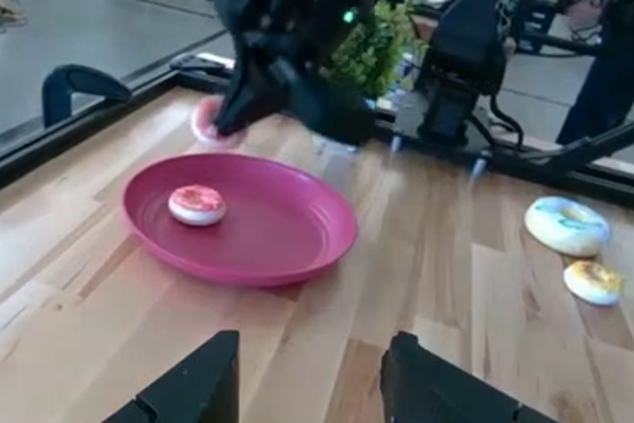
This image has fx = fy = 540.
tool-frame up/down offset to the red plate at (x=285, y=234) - 0.081 m down
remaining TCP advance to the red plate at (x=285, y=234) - 0.365 m
